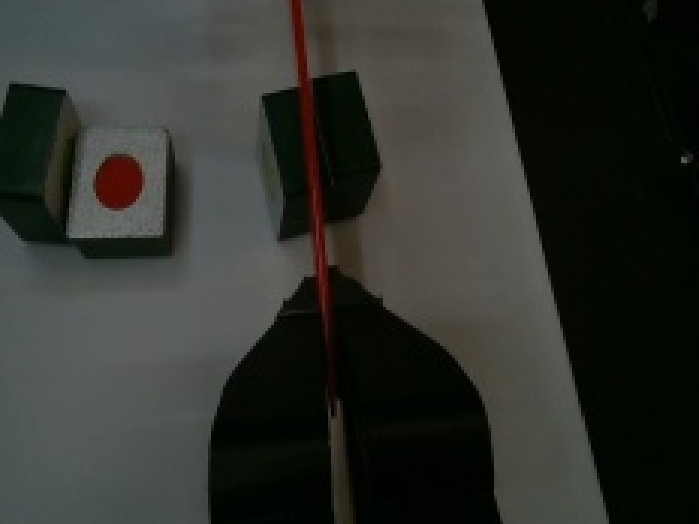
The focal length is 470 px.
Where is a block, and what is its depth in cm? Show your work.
Pixel: (125, 179)
Edge pixels: (73, 192), (170, 192)
Size in pixels = 170 - 73 = 97 px
Real size ≈ 3.6 cm
Depth = focal length × real size / size in pixels = 470 × 3.6 / 97 = 17.4 cm
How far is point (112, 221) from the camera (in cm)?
17.8
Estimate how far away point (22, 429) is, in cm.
17.9
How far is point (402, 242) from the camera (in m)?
0.220
